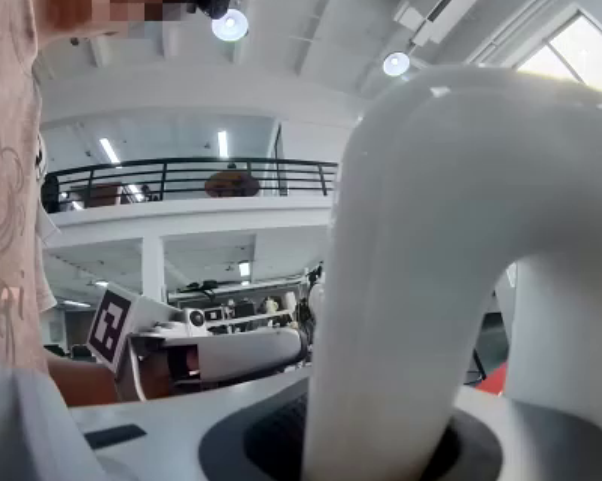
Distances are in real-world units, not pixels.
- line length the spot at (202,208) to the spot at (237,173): 2.7 feet.
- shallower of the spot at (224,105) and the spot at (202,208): The spot at (202,208).
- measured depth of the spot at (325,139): 13.5 feet.
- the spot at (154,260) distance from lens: 8.4 feet.
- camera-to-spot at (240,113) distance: 12.8 feet.
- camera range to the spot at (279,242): 12.2 feet.
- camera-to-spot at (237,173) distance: 11.1 feet.
